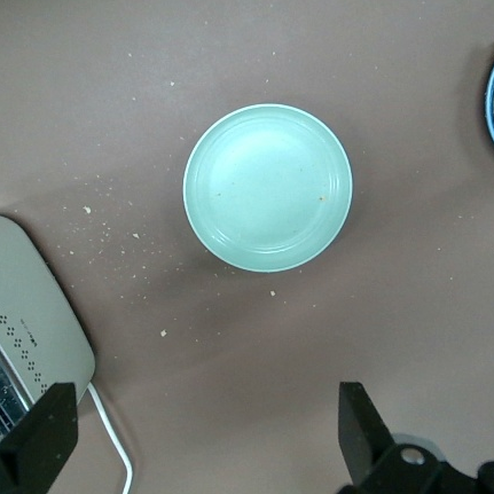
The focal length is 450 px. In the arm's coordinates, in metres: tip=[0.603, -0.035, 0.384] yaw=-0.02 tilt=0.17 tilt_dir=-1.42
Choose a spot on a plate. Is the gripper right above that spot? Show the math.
Plate: at (268, 183)
Where the gripper would land: (219, 196)
Error right in the picture ≈ 0.061 m
Error up in the picture ≈ 0.013 m
Picture right, in the arm's axes = (cos(yaw), sin(yaw)) = (cos(-0.02), sin(-0.02)) = (1.000, -0.020)
Picture up, in the arm's axes = (-sin(yaw), cos(yaw)) = (0.020, 1.000)
Move = error right * picture right + error up * picture up = 0.061 * (1.000, -0.020) + 0.013 * (0.020, 1.000) = (0.061, 0.012) m
Goal = tip + move = (0.603, -0.035) + (0.061, 0.012) = (0.664, -0.023) m
Length of the move = sqrt(0.061^2 + 0.012^2) = 0.062 m
Lined up (within 0.02 m)? 0.062 >= 0.02, so no
